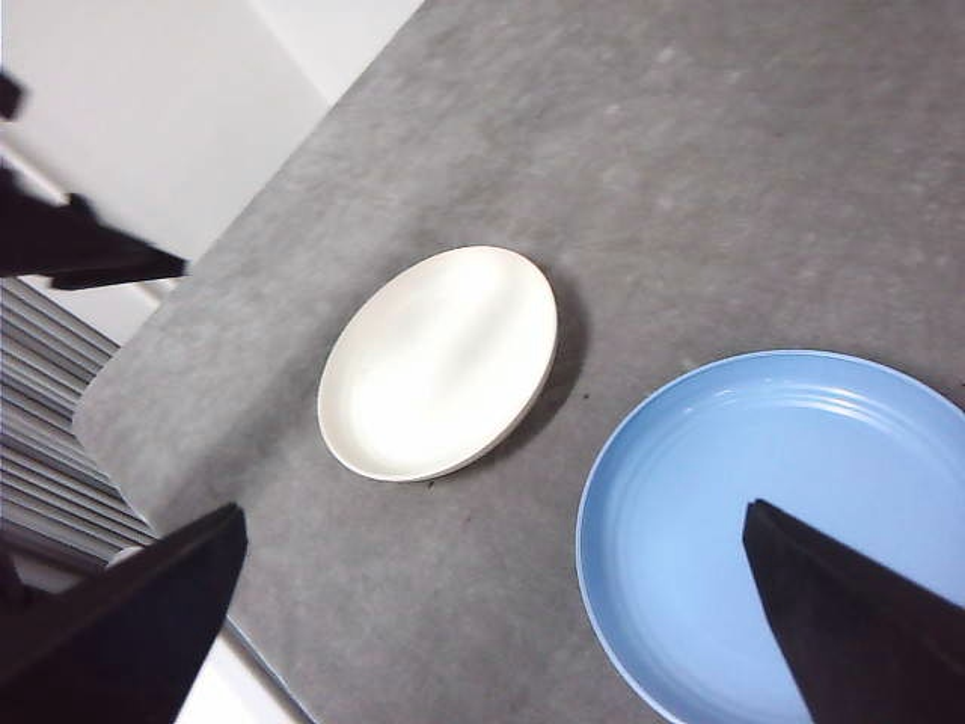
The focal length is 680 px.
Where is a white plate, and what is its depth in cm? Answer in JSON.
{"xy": [438, 362], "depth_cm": 51.6}
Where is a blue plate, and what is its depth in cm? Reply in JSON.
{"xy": [814, 468], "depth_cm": 34.9}
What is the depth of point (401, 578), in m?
0.430
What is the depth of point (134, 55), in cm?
121.9
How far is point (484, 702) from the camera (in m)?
0.365
